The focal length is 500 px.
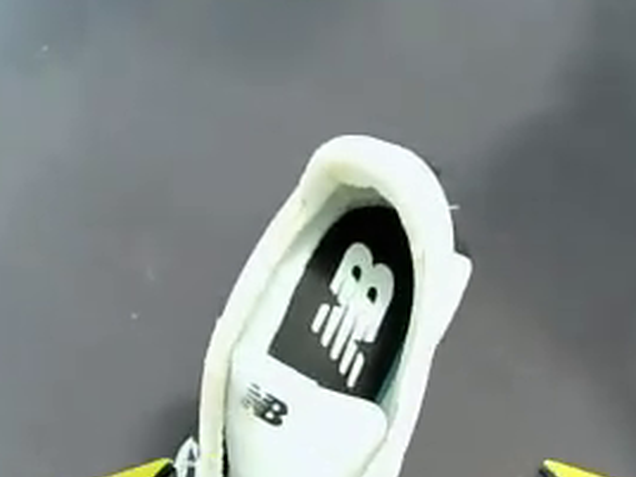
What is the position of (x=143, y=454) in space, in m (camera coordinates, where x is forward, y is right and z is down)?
(0.259, -0.103, 0.122)

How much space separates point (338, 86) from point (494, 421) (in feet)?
0.697

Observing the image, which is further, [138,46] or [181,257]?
[138,46]

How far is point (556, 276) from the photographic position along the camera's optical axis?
25.3 centimetres

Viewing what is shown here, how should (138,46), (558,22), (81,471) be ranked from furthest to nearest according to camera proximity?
(138,46) > (558,22) > (81,471)

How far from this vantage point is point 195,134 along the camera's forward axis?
11.85 inches

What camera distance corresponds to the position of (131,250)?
0.946ft

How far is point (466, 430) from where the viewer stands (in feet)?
0.789

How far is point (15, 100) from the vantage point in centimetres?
33.4

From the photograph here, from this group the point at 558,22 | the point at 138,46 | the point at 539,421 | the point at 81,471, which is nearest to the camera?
the point at 539,421

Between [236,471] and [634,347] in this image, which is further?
[634,347]

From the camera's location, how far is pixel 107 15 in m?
0.339

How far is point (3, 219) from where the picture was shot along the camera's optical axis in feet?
1.014

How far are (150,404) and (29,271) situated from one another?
12.6cm

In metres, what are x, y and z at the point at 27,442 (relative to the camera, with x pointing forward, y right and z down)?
(0.269, -0.194, 0.127)

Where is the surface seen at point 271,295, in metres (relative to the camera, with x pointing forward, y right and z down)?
(0.196, -0.018, 0.022)

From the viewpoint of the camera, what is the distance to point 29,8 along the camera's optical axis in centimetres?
36.0

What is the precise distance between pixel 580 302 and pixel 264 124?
0.209 meters

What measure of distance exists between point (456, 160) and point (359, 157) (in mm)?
128

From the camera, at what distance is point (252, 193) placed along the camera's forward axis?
28.6 cm

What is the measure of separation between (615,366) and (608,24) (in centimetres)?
23.2

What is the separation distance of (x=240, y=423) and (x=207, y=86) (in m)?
0.220

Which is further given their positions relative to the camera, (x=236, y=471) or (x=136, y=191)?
(x=136, y=191)
